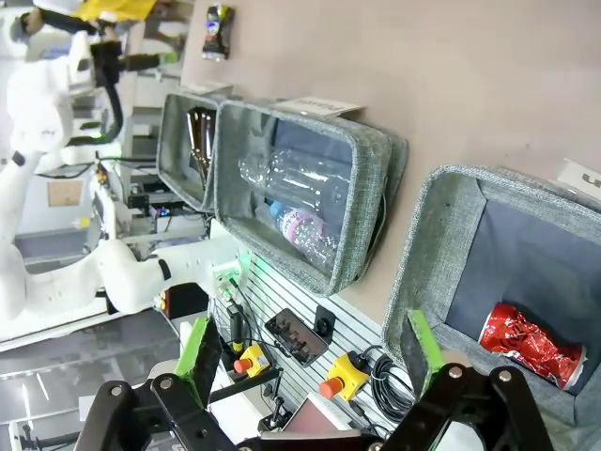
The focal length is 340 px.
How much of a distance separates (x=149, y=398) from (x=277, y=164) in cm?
51.3

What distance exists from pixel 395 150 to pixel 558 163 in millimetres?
196

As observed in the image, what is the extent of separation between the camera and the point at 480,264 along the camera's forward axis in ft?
1.12

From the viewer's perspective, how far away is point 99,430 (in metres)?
0.07

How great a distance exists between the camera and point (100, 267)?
0.75m

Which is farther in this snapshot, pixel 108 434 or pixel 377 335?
pixel 377 335

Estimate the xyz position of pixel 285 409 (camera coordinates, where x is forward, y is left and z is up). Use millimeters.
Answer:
(899, 44, -515)

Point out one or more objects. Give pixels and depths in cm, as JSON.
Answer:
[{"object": "basket", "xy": [423, 272], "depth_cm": 37.3}]

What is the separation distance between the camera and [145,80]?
7.724 feet

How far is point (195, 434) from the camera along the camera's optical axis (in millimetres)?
76

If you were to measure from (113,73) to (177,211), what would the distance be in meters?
2.27

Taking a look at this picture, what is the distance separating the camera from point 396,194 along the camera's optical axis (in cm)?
42.0

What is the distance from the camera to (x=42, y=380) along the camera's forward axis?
278.1cm

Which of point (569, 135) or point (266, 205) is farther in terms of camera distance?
point (266, 205)

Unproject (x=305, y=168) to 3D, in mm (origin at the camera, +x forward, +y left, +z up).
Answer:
(530, -7, 99)

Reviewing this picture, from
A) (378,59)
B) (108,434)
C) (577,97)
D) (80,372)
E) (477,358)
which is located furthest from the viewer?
(80,372)

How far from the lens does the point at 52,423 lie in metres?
2.52

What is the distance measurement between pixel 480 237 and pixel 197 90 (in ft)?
2.02
